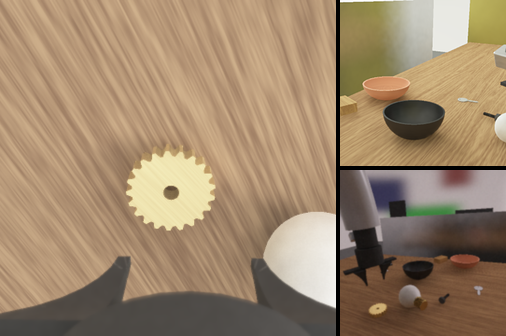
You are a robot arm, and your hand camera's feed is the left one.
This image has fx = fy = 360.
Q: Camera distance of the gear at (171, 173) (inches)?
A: 7.4 in.
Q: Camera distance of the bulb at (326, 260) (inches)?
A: 6.3 in.
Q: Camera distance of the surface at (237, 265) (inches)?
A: 8.7 in.
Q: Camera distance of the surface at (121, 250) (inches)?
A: 8.6 in.
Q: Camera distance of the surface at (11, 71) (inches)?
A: 7.1 in.
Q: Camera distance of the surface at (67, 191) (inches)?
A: 8.1 in.
